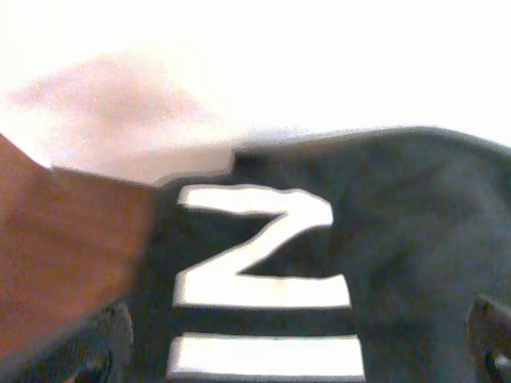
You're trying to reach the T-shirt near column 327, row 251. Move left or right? Right.
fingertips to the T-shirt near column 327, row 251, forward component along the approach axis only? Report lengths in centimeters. 6.5 cm.
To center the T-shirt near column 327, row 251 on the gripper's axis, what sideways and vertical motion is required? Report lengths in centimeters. Right 1.3 cm and down 2.5 cm.
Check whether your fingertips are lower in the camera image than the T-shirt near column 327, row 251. Yes.
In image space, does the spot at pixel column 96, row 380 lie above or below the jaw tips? Below.
